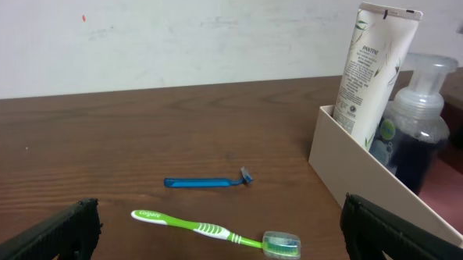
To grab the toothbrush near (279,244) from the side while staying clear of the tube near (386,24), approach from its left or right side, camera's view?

left

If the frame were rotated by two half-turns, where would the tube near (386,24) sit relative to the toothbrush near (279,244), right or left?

right

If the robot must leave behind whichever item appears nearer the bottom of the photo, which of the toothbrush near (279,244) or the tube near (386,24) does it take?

the tube

